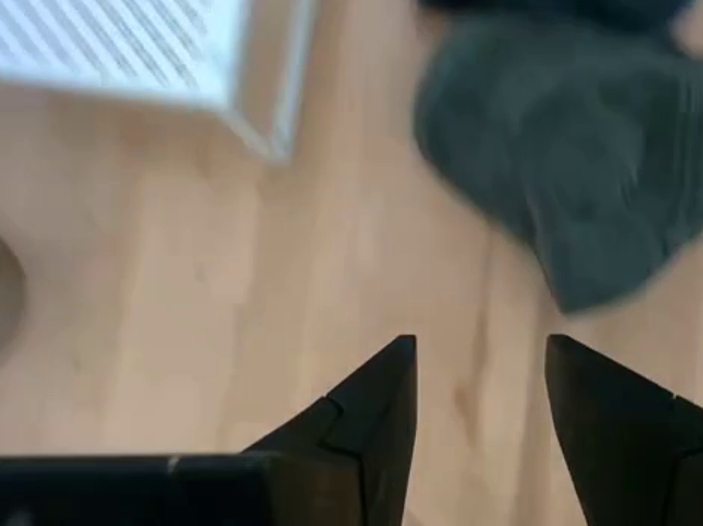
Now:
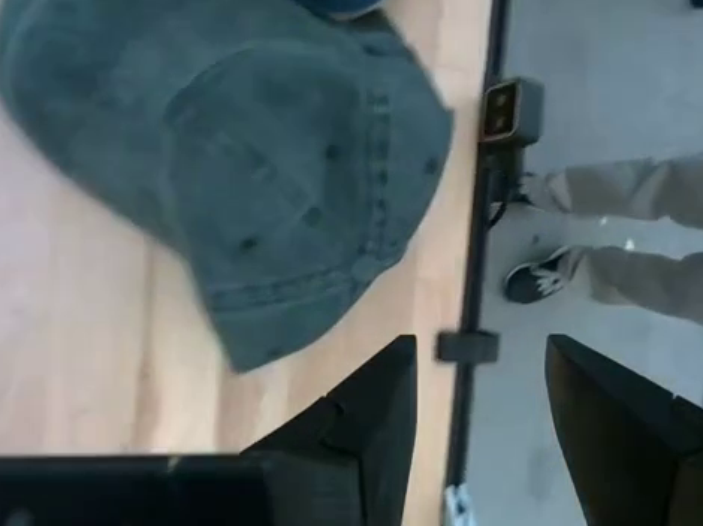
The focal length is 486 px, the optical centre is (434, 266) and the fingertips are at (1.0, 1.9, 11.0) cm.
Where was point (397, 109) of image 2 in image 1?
out of view
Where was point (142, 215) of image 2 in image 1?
[494, 203]
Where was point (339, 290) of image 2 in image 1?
[652, 247]
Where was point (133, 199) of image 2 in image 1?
[489, 190]
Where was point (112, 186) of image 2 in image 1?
[476, 181]
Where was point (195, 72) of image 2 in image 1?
[546, 87]
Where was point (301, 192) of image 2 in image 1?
[625, 166]
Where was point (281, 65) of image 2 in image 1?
[614, 72]
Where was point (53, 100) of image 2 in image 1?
[448, 122]
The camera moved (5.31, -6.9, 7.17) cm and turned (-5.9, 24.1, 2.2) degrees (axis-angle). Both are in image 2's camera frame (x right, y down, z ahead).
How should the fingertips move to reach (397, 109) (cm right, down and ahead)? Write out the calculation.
Match in image 1: out of view, so can't triangulate
Depth ≈ 30.6 cm
Right of the camera = (x − centre x) × depth ÷ focal length = (397 − 434) × 30.6 ÷ 486 = -2.3 cm
Down from the camera = (y − centre y) × depth ÷ focal length = (109 − 266) × 30.6 ÷ 486 = -9.9 cm
From the fingertips = (right, down, depth) − fingertips = (-2.3, -9.9, 30.6) − (1.0, 1.9, 11.0) = (-3.3, -11.8, 19.6) cm
Between the fingers? no
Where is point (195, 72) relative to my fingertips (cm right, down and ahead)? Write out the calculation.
Match in image 1: (546, 87)
Lens distortion: small
Without the rotation = (546, 87) rotated by (5.9, -24.1, -2.2) degrees = (330, 28)
Shift in x = 330 − 195 = 135 px
Pixels from centre = 330 − 434 = -104 px
Depth = (focal length × move right − pixels from centre × move ahead) ÷ shift = (486 × 5.31 − (-104) × 7.17) ÷ 135 = (2580.66 − (-745.68)) ÷ 135 = 3326.34 ÷ 135 = 24.6 cm
Right of the camera ≈ -12.3 cm
Down from the camera ≈ -10.0 cm
From the fingertips = (right, down, depth) − fingertips = (-12.3, -10.0, 24.6) − (1.0, 1.9, 11.0) = (-13.3, -11.9, 13.6) cm
Between the fingers? no
